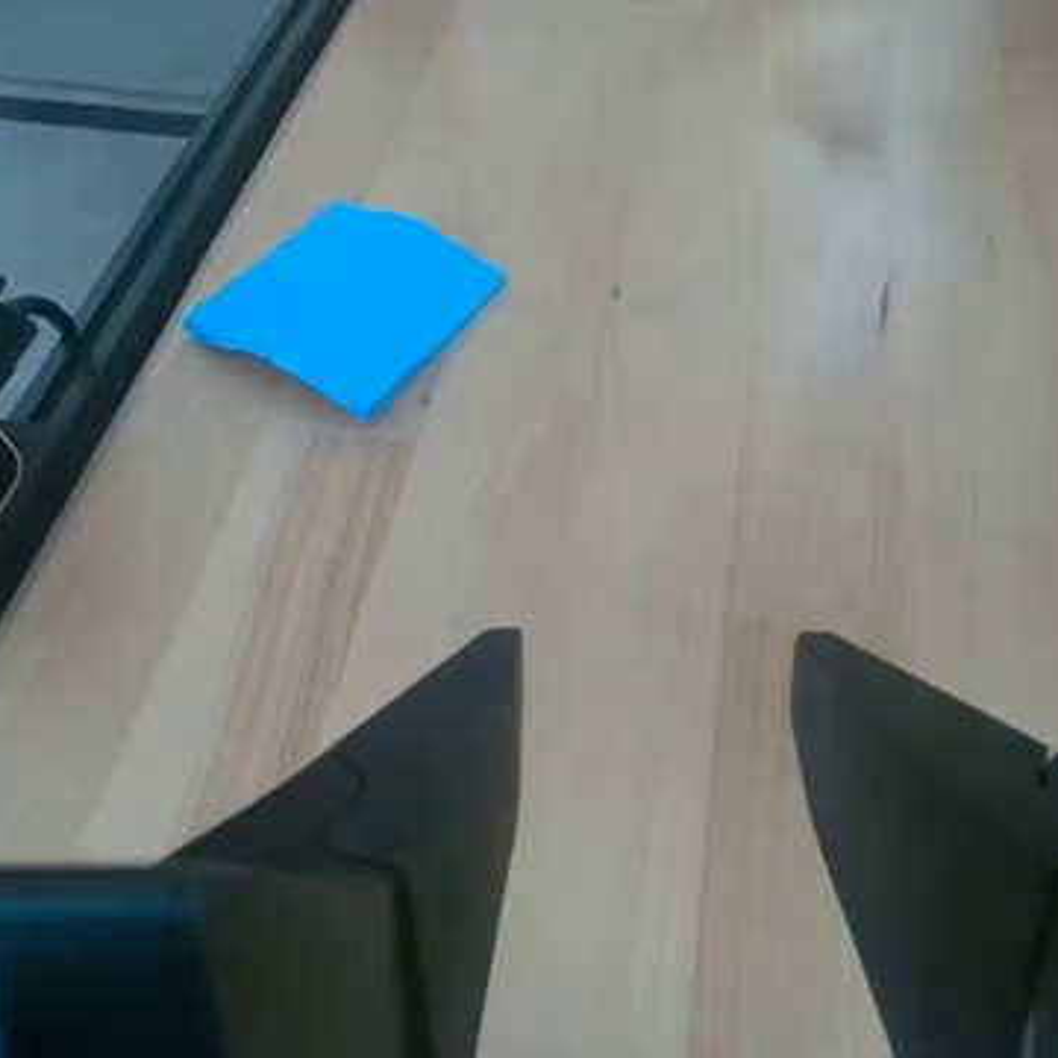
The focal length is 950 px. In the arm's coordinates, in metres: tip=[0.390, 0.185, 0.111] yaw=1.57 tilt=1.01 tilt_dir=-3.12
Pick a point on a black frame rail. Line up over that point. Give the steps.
Black frame rail: at (83, 383)
Spot straight below the gripper: (645, 944)
Offset right in the image: about -0.164 m
Offset up in the image: about 0.156 m
Image right, in the arm's axes = (cos(yaw), sin(yaw)) = (cos(1.57), sin(1.57)) = (0.001, 1.000)
Image up, in the arm's axes = (-sin(yaw), cos(yaw)) = (-1.000, 0.001)
Move = offset right * image right + offset up * image up = -0.164 * (0.001, 1.000) + 0.156 * (-1.000, 0.001) = (-0.156, -0.164) m
Goal = tip + move = (0.390, 0.185) + (-0.156, -0.164) = (0.234, 0.021) m
Distance to move = sqrt((-0.156)^2 + (-0.164)^2) = 0.226 m
Lined up before moving (within 0.02 m)? 0.226 >= 0.02, so no
